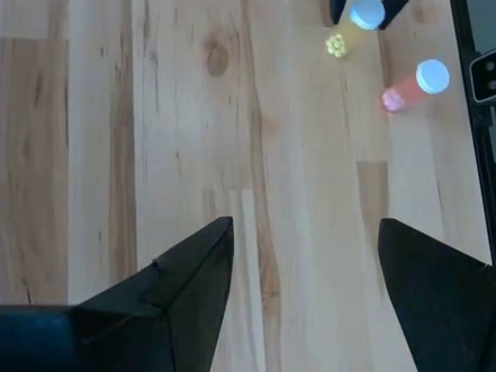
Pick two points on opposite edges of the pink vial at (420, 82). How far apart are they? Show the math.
True size ≈ 6.6 cm
Opposite edges: (381, 102), (447, 69)
Size in the image = √((447 − 381)² + (102 − 69)²) = 74 px
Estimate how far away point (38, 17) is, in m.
0.266
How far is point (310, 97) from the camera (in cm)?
32.1
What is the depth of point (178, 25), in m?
0.296
